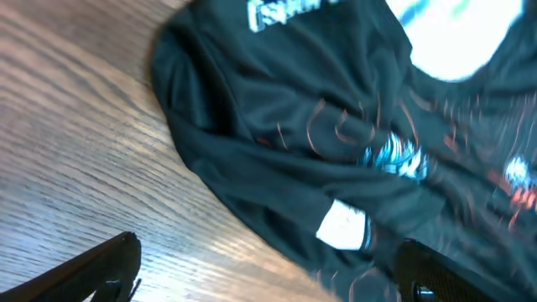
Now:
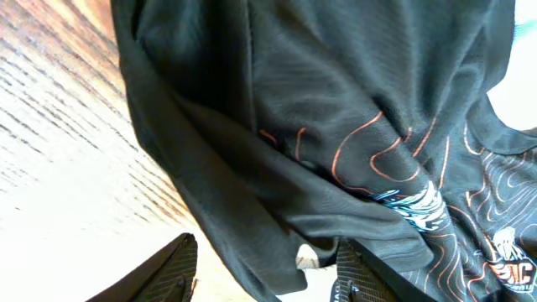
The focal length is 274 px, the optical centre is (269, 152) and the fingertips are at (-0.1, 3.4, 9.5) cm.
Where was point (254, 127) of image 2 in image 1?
[251, 137]
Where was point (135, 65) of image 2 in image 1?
[177, 125]
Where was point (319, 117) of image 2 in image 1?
[285, 117]
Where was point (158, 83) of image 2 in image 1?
[193, 131]
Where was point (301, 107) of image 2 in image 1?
[271, 115]
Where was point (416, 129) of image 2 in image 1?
[366, 104]
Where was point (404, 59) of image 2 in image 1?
[329, 65]
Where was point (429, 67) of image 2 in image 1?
[349, 64]
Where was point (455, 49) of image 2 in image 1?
[357, 48]
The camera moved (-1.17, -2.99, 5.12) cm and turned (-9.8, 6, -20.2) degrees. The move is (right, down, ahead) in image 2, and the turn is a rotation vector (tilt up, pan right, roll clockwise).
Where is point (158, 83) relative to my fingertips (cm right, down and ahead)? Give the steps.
In image 1: (193, 131)
Lens distortion: small
Without the rotation = (193, 131) rotated by (9.8, -6, 20.2) degrees = (180, 50)
Parallax in y = 50 - 83 = -33 px
Pixels from centre = 50 - 152 = -102 px
Depth = (focal length × move down - pixels from centre × move ahead) / parallax = (274 × (-2.99) - (-102) × 5.12) / (-33) = (-819.26 - (-522.24)) / (-33) = -297.02 / (-33) = 9.0 cm
Right of the camera = (x - centre x) × depth / focal length = (158 - 269) × 9.0 / 274 = -3.6 cm
Down from the camera = (y - centre y) × depth / focal length = (83 - 152) × 9.0 / 274 = -2.3 cm
Offset = (right, down, depth) - fingertips = (-3.6, -2.3, 9.0) - (-0.1, 3.4, 9.5) = (-3.5, -5.7, -0.5) cm
Would closing now pinch that exact spot? no
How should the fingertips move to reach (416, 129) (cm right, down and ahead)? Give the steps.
In image 1: (366, 104)
Lens distortion: small
Without the rotation = (366, 104) rotated by (9.8, -6, 20.2) degrees = (357, 90)
Parallax in x = 357 - 416 = -59 px
Pixels from centre = 357 - 269 = 88 px
Depth = (focal length × move right - pixels from centre × move ahead) / parallax = (274 × (-1.17) - 88 × 5.12) / (-59) = (-320.58 - 450.56) / (-59) = -771.14 / (-59) = 13.1 cm
Right of the camera = (x - centre x) × depth / focal length = (416 - 269) × 13.1 / 274 = 7.0 cm
Down from the camera = (y - centre y) × depth / focal length = (129 - 152) × 13.1 / 274 = -1.1 cm
Offset = (right, down, depth) - fingertips = (7.0, -1.1, 13.1) - (-0.1, 3.4, 9.5) = (7.1, -4.5, 3.6) cm
Would closing now pinch that exact spot? no
